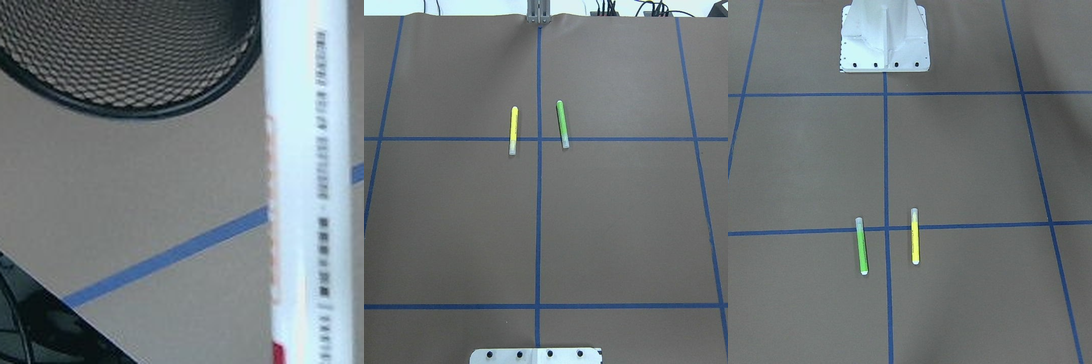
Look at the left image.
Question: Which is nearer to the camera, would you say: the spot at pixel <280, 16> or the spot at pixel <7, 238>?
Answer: spot at pixel <280, 16>

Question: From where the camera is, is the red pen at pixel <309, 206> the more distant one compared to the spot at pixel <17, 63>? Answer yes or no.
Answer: no

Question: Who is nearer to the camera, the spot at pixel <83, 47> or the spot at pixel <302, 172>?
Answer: spot at pixel <302, 172>

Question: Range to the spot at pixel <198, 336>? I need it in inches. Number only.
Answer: 19.0

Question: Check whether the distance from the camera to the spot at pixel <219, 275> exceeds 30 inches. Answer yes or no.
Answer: no

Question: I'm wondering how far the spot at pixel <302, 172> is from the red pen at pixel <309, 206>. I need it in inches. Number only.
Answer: 0.2

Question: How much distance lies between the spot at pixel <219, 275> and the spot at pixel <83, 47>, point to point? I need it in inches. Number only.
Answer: 8.3

